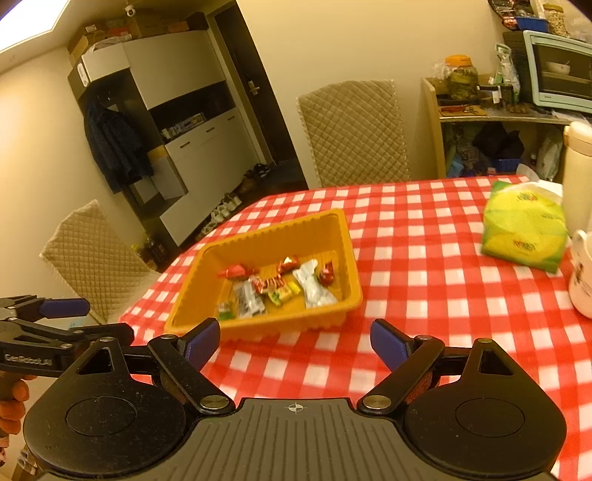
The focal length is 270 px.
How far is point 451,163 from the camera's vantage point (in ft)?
2.934

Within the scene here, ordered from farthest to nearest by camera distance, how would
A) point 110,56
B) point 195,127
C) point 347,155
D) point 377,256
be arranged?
point 195,127, point 110,56, point 347,155, point 377,256

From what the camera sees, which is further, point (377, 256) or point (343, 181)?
point (343, 181)

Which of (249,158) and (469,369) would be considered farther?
(249,158)

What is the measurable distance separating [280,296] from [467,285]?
0.270 m

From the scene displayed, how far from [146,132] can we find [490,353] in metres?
2.580

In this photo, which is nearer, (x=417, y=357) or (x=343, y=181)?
(x=417, y=357)

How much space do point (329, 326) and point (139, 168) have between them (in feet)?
7.488

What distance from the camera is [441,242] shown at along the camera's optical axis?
1.300 feet

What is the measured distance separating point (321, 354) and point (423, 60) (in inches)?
48.61

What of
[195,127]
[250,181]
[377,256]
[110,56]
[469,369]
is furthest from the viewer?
[250,181]

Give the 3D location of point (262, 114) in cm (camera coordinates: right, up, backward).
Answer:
(-39.8, 169.3, -298.6)

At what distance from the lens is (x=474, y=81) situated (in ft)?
2.459

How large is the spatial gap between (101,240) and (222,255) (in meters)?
1.077

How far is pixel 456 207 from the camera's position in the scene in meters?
0.450

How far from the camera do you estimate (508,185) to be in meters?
0.300

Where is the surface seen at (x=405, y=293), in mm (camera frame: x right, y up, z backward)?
(148, -51, -350)

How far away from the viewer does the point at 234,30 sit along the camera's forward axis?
7.628 ft

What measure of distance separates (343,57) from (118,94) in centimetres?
200.3

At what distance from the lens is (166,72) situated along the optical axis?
1920mm

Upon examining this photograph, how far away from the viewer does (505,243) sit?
298 millimetres

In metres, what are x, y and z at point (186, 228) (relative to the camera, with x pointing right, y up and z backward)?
(-0.966, 0.248, -2.323)

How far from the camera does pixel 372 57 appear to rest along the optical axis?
966mm
